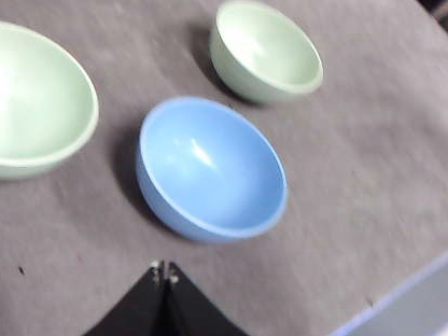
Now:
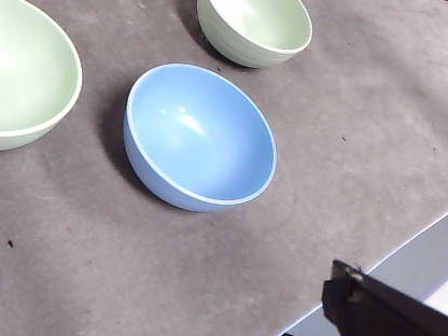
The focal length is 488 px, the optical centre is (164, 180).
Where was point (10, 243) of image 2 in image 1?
[20, 270]
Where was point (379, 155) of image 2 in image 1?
[390, 192]
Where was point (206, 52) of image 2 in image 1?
[217, 88]
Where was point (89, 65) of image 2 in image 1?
[104, 99]
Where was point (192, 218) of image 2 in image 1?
[202, 248]
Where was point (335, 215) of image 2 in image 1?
[346, 251]
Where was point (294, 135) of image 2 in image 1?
[304, 170]
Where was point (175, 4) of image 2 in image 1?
[188, 44]
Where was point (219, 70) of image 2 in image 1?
[230, 105]
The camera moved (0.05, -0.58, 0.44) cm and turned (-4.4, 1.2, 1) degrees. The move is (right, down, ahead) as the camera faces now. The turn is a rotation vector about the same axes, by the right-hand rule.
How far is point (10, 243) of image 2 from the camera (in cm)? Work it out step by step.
Same point in image 1: (20, 270)
Lens distortion: small
With the camera's turn undone = (20, 270) rotated by (4.4, -1.2, -1) degrees = (12, 235)
Shift in y = 235 - 243 = -8 px, too small to triangulate
Estimated depth ≈ 34.5 cm
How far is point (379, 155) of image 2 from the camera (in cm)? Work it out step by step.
Same point in image 1: (390, 192)
Lens distortion: small
With the camera's turn undone = (390, 192) rotated by (4.4, -1.2, -1) degrees = (378, 151)
Shift in y = 151 - 155 = -4 px, too small to triangulate
Estimated depth ≈ 58.2 cm
